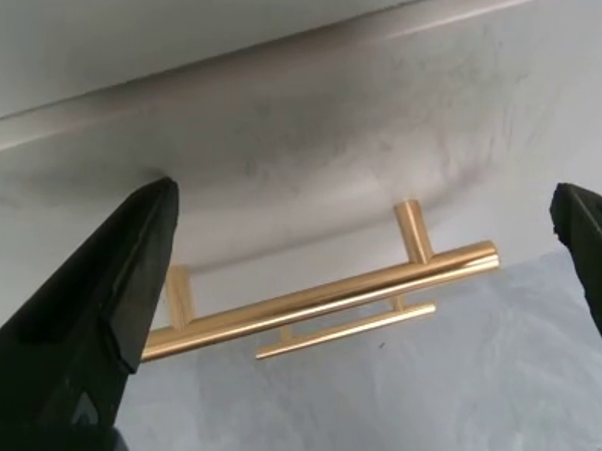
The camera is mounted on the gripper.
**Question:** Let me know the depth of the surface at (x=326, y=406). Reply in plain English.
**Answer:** The surface at (x=326, y=406) is at a depth of 60.9cm.

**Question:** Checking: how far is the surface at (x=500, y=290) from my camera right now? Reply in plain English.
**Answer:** The camera's distance to the surface at (x=500, y=290) comes out to 60.1cm.

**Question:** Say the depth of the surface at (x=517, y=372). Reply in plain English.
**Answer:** Relative to the camera, the surface at (x=517, y=372) sits at a depth of 58.4cm.

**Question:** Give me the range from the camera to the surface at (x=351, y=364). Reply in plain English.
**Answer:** The camera depth at the surface at (x=351, y=364) is 61.4cm.

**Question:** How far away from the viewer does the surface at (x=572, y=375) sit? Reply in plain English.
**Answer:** Measured from the camera, the surface at (x=572, y=375) is 57.4cm away.

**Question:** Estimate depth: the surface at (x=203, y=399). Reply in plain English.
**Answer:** Measured from the camera, the surface at (x=203, y=399) is 63.4cm away.

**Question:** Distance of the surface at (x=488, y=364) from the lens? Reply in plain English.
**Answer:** The range from the camera to the surface at (x=488, y=364) is 59.0cm.

